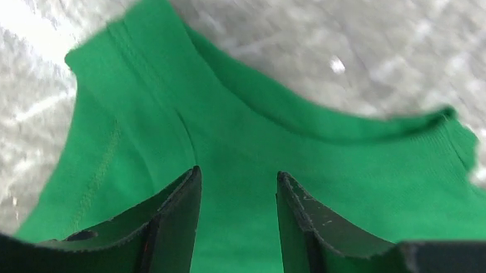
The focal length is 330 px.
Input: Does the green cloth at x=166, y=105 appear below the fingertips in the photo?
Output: no
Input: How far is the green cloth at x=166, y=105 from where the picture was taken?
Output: 15.4 cm
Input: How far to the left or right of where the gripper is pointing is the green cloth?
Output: 3.5 cm left
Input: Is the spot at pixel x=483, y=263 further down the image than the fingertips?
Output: yes
